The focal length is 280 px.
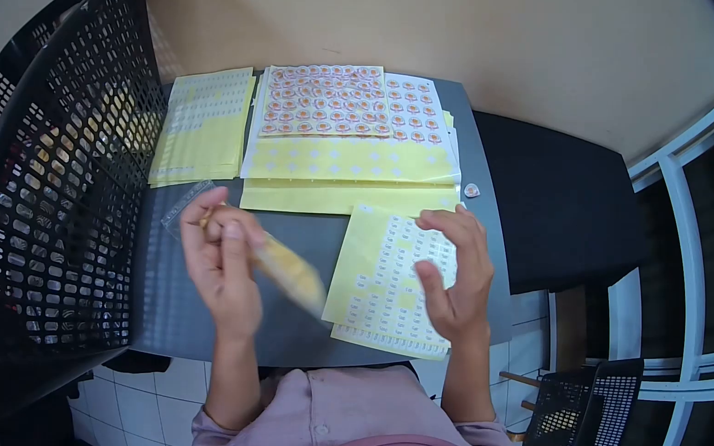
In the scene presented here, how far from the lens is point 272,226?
1.213 feet

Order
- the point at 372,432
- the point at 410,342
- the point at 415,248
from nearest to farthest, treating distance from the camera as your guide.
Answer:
the point at 372,432, the point at 410,342, the point at 415,248

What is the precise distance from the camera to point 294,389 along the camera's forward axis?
0.256 meters

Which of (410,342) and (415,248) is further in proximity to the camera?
(415,248)

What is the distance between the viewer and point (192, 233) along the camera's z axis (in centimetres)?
16.9

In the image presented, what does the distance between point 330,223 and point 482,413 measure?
0.319m

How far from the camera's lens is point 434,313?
8.17 inches

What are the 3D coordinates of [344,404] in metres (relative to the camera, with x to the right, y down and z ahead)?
(-0.011, 0.182, 0.242)

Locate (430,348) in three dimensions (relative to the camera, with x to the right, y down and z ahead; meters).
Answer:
(0.103, 0.173, 0.356)

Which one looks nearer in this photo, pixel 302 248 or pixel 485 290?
pixel 485 290

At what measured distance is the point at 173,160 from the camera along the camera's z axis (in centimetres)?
38.3

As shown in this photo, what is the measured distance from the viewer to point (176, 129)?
403mm

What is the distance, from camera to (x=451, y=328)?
0.703ft

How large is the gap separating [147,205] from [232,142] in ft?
0.569

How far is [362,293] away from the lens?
0.368 meters

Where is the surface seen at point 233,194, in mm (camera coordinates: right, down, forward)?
(-178, -42, 382)

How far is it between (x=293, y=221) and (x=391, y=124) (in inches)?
8.90

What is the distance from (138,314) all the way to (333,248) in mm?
313

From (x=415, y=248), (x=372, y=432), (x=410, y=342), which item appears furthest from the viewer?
(x=415, y=248)

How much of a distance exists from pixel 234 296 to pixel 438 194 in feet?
1.104

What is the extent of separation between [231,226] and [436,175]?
1.051ft

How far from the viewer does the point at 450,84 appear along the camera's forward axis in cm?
51.3
